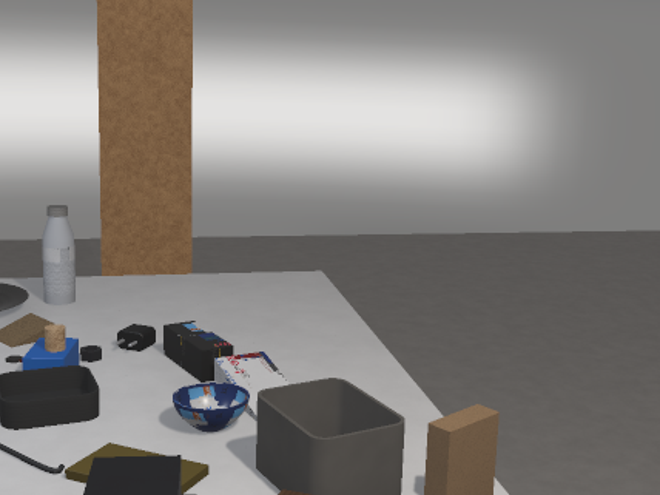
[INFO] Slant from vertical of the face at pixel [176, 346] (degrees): 1°
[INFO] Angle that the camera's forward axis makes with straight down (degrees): 77°
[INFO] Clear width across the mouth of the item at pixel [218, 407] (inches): 3.1 inches
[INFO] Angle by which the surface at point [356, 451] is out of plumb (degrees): 0°
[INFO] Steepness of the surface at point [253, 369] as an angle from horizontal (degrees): 12°
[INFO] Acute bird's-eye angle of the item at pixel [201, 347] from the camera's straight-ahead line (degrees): 32°
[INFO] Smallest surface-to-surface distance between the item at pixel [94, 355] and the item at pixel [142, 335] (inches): 0.8 inches
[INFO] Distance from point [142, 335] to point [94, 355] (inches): 2.7 inches
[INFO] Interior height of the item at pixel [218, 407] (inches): 1.3 inches
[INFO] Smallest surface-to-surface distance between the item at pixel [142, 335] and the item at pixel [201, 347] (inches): 1.2 inches
